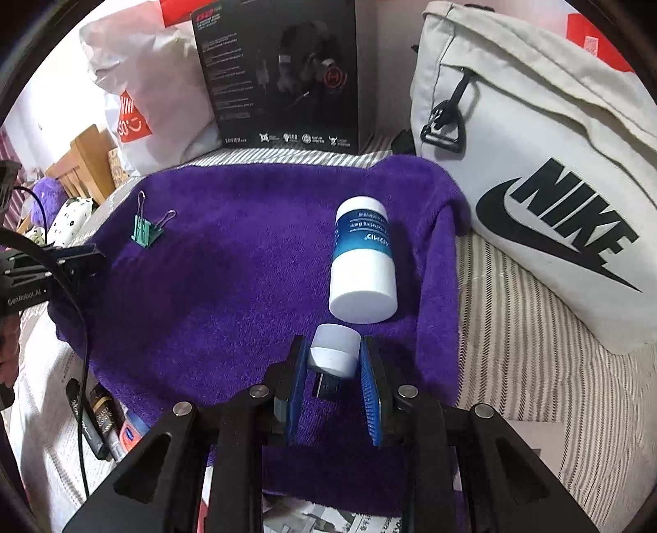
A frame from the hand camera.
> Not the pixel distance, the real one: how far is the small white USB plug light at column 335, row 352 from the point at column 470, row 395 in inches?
Estimated: 3.4in.
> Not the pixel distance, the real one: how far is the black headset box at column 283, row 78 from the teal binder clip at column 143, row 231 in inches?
Estimated: 8.8in.
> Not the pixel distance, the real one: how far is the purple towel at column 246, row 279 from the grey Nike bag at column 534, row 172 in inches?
Estimated: 8.2in.
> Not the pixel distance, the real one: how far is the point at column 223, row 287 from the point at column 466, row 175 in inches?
Estimated: 7.5in.
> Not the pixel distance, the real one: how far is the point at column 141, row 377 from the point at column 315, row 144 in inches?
Estimated: 11.8in.
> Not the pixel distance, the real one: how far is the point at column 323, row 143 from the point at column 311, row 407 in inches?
Estimated: 11.0in.
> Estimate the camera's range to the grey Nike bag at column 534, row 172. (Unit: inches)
Estimated at 4.4in.
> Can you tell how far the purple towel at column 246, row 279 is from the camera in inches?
Approximately 6.6in.
